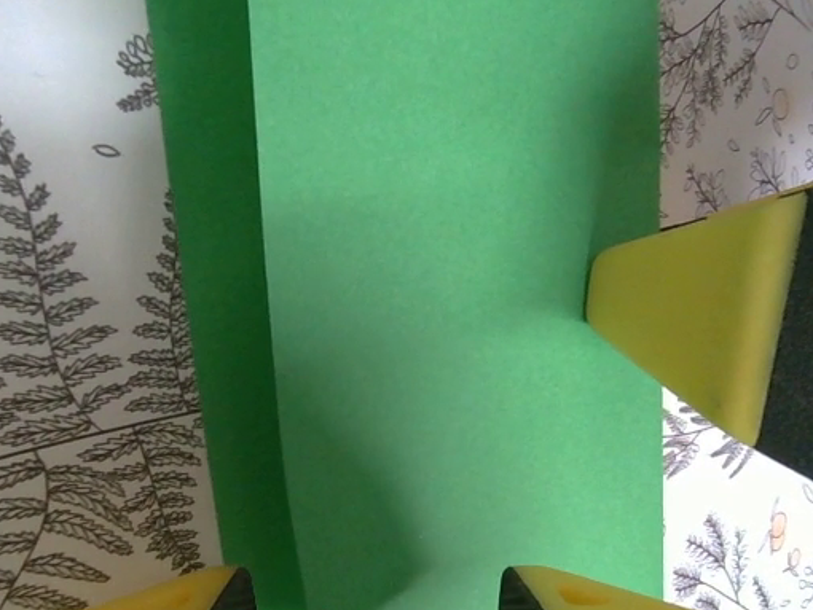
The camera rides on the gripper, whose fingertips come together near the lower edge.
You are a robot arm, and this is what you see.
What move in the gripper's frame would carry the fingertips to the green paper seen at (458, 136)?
Right 1.3 cm, up 6.2 cm, forward 3.8 cm.
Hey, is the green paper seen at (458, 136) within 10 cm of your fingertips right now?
Yes.
